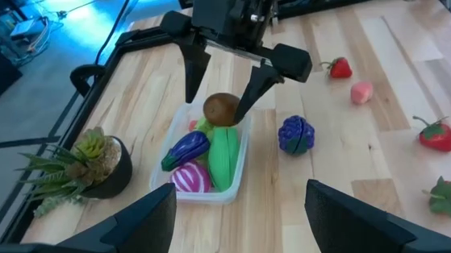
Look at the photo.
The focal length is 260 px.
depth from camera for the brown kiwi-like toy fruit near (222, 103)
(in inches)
14.9 in
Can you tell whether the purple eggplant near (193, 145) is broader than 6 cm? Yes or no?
no
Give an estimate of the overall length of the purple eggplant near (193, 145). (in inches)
2.7 in
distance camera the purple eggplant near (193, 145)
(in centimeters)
34.6 cm
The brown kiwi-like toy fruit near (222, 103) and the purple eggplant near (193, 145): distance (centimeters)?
8.0 cm
